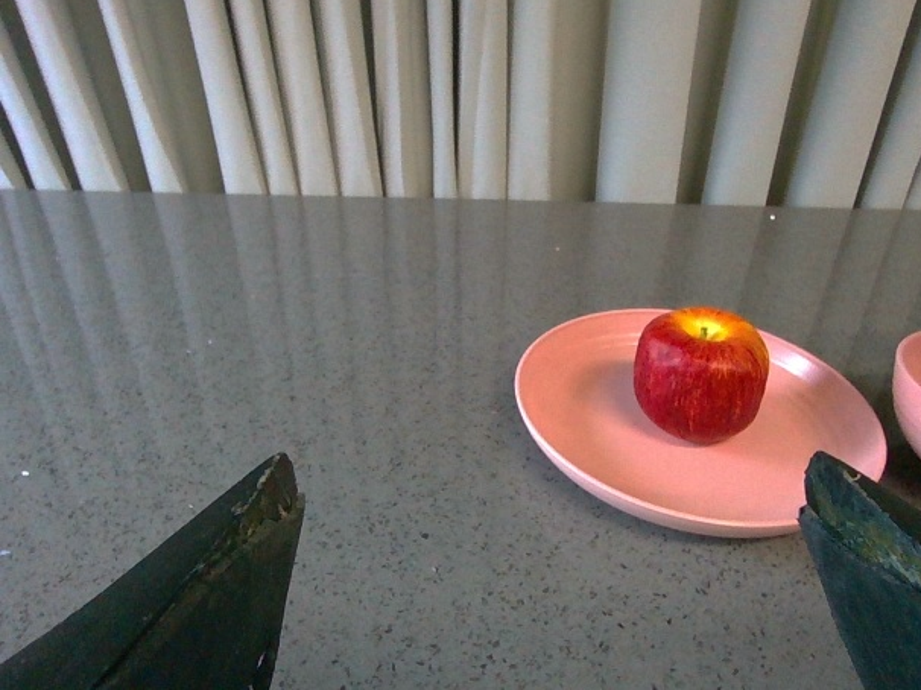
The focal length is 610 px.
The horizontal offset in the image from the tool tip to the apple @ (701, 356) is 4 inches right.
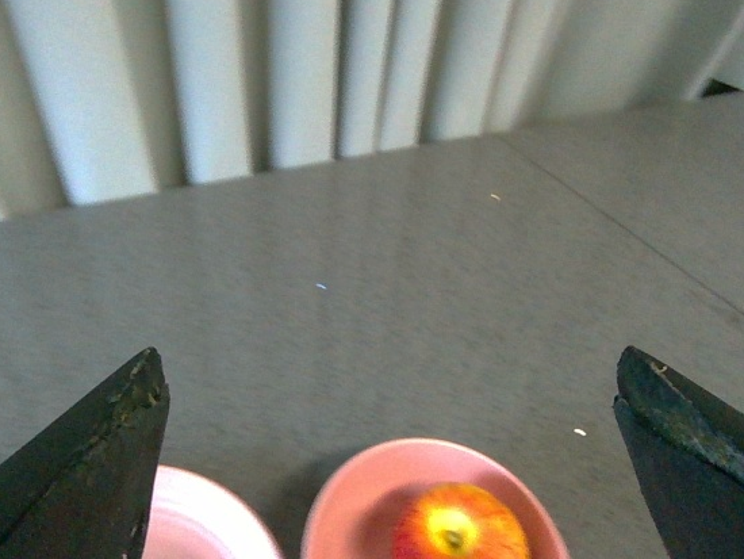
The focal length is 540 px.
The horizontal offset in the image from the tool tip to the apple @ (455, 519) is 2 inches right.
